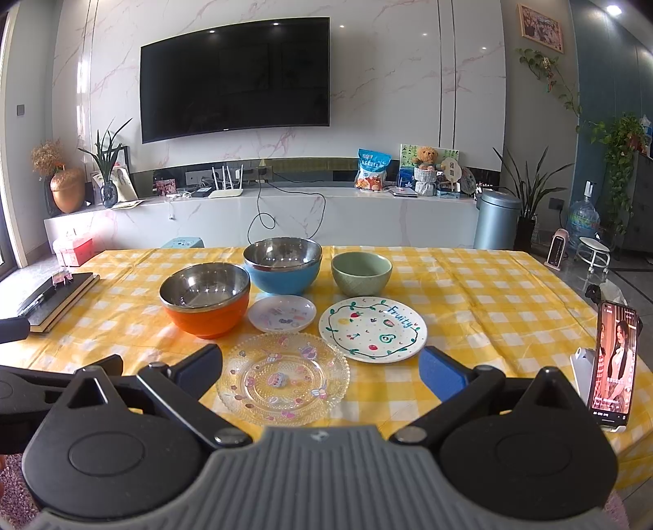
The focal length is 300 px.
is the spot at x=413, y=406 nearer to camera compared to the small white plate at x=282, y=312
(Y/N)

Y

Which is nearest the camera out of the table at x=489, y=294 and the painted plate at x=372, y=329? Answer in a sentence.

The painted plate is in front.

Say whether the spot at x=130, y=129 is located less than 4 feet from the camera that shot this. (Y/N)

N

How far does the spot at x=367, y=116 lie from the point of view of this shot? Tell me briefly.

About 5.1 feet from the camera.

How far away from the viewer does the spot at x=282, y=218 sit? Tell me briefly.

Maybe 5.2 feet.

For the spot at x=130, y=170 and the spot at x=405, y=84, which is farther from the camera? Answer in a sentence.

My answer is the spot at x=130, y=170.

